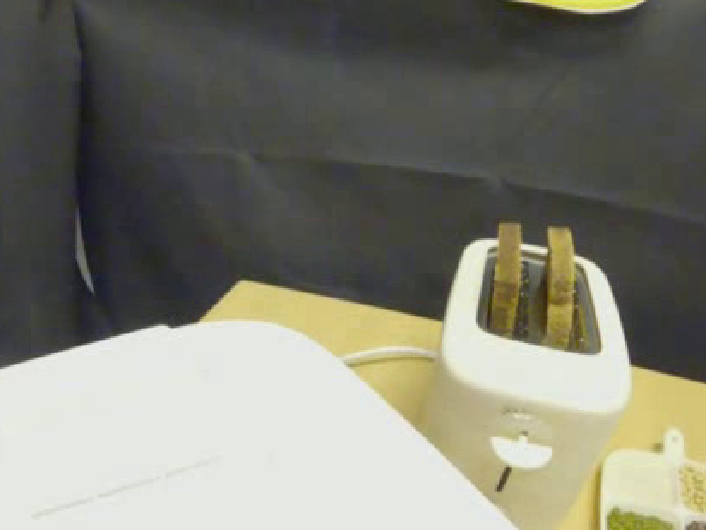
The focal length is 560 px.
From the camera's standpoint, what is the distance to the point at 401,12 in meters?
0.550

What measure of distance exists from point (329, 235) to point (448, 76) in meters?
0.270

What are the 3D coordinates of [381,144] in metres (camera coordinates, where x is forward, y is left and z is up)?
(0.625, -0.036, 0.159)

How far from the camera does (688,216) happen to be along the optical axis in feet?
1.824

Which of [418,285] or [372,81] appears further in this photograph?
[418,285]

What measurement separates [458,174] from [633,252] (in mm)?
232

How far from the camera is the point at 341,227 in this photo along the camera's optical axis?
0.684 m

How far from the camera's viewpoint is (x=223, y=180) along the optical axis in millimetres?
697

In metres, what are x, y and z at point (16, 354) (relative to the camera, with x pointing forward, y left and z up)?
(0.631, 0.455, -0.126)

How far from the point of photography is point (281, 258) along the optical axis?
727 mm

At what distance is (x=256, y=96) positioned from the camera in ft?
2.081

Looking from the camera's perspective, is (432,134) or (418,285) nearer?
(432,134)

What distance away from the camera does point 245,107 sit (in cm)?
64.3

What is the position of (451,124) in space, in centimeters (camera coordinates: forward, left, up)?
(59.4, -11.4, 18.0)

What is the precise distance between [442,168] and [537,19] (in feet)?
0.752

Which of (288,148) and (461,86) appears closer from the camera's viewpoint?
(461,86)

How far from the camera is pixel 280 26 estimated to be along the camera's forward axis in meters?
0.587

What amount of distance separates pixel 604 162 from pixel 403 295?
31.7 cm

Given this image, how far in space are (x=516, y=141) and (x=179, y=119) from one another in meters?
0.418

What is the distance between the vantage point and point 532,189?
1.970ft

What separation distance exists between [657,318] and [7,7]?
0.906 metres
